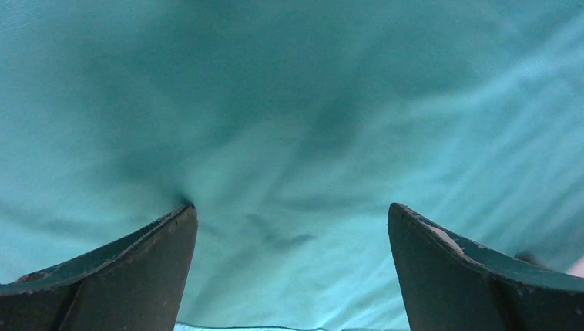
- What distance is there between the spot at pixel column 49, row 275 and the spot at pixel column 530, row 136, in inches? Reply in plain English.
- Best guess: 9.4 in.
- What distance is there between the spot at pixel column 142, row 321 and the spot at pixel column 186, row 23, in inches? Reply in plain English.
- Best guess: 3.6 in.
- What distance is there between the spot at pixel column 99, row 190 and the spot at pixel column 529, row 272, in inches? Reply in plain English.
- Best guess: 5.7 in.
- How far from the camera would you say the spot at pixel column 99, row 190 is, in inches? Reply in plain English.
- Close to 5.2 in.
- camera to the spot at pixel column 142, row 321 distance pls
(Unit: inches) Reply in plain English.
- The spot at pixel column 142, row 321 sits about 3.8 in away.
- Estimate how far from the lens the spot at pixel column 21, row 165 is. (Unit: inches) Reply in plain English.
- The camera is 4.6 in from the spot at pixel column 21, row 165.
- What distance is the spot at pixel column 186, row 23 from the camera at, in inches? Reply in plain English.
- It's roughly 4.2 in from the lens.
